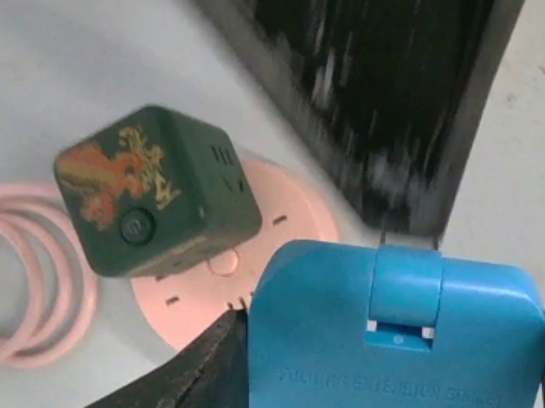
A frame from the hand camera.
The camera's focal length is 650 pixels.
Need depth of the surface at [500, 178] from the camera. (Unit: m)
0.304 metres
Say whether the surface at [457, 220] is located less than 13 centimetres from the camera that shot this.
no
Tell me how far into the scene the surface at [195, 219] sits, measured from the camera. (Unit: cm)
26.4 centimetres
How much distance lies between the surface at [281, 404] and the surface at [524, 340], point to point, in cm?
5.6 centimetres
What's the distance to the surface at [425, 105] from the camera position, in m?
0.088 metres
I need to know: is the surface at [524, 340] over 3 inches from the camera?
yes
